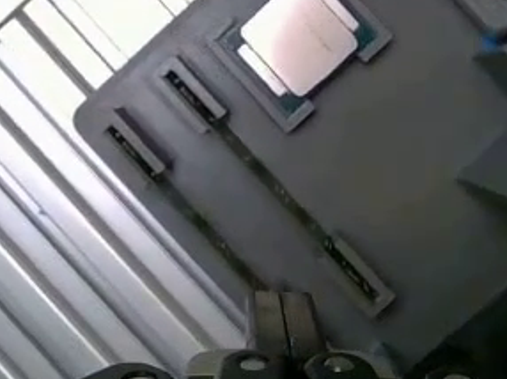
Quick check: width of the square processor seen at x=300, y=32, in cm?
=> 4.7 cm
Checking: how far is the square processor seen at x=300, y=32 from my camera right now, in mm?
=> 312 mm
